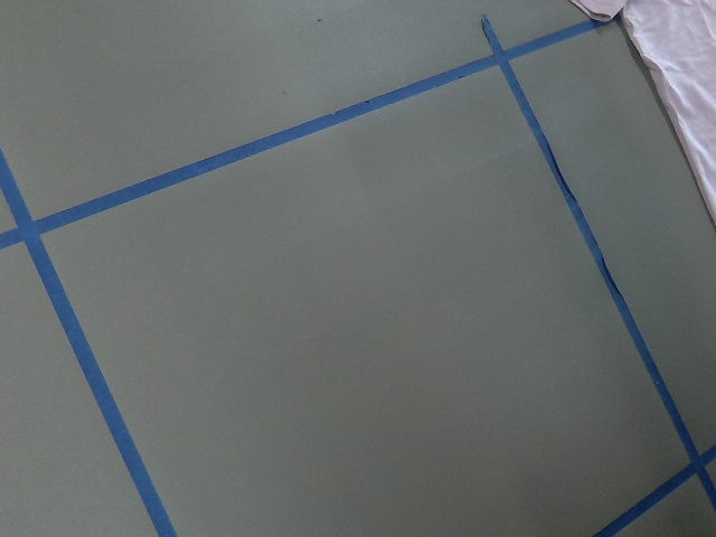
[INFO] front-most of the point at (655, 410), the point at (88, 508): point at (88, 508)
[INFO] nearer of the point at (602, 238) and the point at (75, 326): point at (75, 326)
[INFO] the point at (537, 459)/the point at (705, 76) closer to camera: point at (537, 459)
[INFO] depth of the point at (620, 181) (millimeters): 476
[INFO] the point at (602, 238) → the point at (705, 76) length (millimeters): 218
